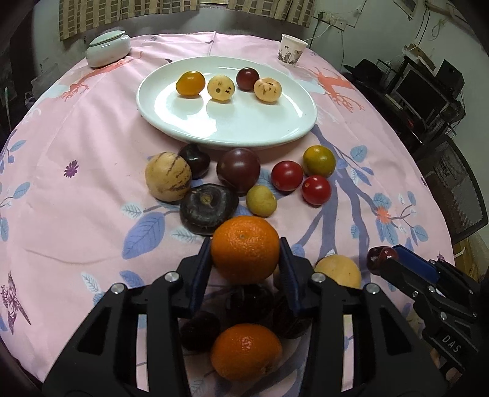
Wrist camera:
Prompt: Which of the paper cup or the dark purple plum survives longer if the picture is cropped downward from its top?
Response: The dark purple plum.

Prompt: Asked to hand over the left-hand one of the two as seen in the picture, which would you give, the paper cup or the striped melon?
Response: The striped melon.

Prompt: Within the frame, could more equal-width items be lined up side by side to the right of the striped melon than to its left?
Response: Yes.

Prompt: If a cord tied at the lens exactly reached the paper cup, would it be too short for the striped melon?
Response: No.

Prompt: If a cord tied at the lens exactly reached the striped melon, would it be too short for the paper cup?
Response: Yes.

